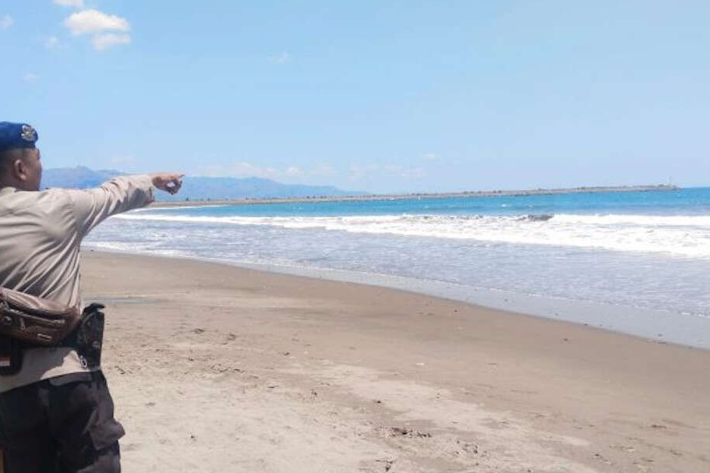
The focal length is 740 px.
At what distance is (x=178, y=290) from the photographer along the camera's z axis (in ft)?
45.6

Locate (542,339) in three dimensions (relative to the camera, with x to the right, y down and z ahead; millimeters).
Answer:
(2338, 1291, 9259)

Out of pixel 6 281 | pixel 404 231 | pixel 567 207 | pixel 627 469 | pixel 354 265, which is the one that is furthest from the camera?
pixel 567 207

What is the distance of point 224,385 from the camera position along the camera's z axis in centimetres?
583

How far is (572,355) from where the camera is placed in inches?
325

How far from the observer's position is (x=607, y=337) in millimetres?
9289

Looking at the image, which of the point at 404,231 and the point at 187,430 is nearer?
the point at 187,430

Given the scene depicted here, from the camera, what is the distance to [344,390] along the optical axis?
5994 mm

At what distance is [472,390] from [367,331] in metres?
3.23

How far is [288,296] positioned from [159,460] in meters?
9.25

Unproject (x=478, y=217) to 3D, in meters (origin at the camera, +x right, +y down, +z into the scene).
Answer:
(8.19, -1.28, 49.43)

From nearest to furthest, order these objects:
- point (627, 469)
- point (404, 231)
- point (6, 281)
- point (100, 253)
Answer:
point (6, 281)
point (627, 469)
point (100, 253)
point (404, 231)

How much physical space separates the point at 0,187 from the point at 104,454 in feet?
3.07

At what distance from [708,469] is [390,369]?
3.05 metres

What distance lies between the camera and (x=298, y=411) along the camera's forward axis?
515cm

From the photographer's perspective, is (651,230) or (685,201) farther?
(685,201)

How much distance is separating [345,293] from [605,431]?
870cm

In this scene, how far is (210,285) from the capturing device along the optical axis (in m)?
14.9

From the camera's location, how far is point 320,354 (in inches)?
300

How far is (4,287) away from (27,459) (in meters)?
0.58

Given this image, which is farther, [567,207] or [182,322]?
[567,207]

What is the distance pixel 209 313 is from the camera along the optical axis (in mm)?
10438

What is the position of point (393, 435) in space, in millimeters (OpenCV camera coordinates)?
(253, 1299, 4757)
